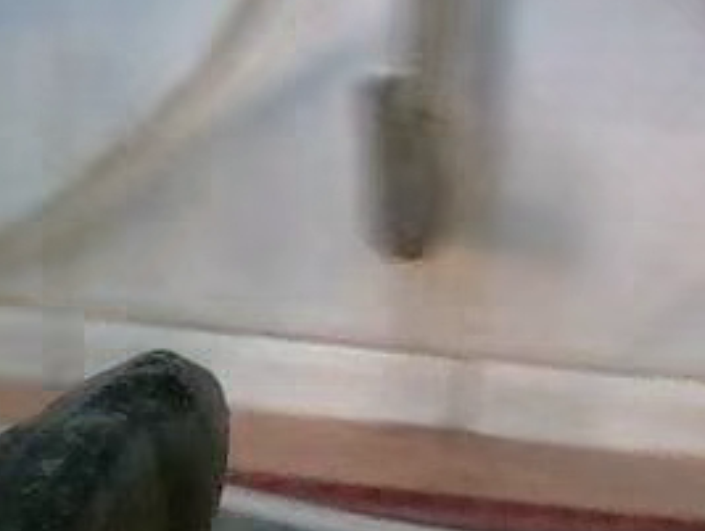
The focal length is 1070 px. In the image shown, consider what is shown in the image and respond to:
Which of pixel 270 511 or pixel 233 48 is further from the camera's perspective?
pixel 233 48

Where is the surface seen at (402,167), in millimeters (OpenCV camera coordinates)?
(19, -35, 393)

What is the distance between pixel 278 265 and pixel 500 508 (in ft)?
0.486

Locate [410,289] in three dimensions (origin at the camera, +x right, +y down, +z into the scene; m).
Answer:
(0.027, 0.011, 0.478)

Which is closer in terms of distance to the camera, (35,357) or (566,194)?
(566,194)

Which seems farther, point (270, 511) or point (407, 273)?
point (407, 273)

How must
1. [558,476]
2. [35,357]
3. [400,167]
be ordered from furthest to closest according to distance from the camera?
[35,357] → [558,476] → [400,167]

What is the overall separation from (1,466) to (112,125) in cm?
42.0

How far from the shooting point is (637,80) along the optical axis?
0.441 metres

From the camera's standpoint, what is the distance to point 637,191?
1.482 feet

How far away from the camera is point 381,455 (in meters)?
0.463

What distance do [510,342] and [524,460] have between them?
54 millimetres

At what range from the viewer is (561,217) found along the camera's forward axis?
0.460 m

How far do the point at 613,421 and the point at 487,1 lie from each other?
0.634 feet

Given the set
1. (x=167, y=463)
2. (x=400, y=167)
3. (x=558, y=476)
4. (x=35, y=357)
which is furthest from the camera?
(x=35, y=357)

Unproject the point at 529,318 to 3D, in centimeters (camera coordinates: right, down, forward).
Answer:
(8.0, 2.4, 47.3)

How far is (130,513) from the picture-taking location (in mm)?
76

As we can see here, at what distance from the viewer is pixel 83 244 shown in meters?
0.496

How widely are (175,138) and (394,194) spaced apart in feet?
0.412

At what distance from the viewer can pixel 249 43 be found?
1.516 ft

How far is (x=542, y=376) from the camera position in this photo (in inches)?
18.80

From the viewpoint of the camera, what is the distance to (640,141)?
1.465 feet
